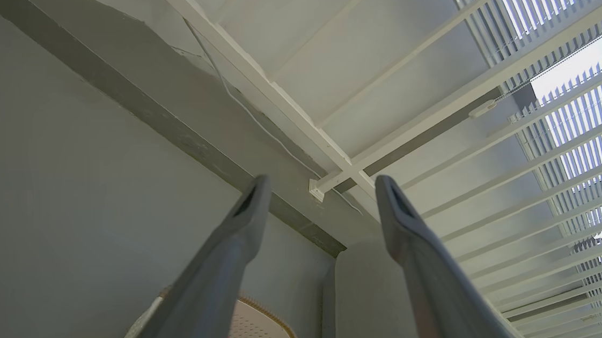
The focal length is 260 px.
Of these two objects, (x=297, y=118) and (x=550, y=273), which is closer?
(x=297, y=118)

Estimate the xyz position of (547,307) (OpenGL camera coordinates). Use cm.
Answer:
(155.4, -87.9, -151.5)

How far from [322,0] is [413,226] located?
88.5 centimetres

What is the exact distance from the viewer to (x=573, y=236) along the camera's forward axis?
3.618 feet

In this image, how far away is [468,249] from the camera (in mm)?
1242

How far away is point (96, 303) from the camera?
409 mm

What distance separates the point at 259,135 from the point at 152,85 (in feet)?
1.10

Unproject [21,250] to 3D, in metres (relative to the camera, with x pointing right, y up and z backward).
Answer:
(-0.407, -0.119, -0.376)

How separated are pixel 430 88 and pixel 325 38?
1.371 ft

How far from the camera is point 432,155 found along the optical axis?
104.2cm

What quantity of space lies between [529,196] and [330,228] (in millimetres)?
875

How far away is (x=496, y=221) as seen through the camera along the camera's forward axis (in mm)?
985

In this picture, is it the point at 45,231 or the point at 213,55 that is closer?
the point at 45,231

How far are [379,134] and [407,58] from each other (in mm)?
440

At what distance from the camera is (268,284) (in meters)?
0.67

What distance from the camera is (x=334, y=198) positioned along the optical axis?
3.417ft

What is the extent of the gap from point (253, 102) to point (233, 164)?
0.37 metres

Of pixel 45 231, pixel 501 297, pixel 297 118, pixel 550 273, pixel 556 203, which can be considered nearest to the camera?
pixel 45 231

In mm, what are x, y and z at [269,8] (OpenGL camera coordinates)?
(-99, 496, -808)

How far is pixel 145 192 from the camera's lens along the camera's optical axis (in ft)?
1.85

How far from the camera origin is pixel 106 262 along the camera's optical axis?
0.45m

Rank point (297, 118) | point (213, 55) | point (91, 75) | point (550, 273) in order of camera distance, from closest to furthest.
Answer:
point (91, 75) < point (297, 118) < point (213, 55) < point (550, 273)
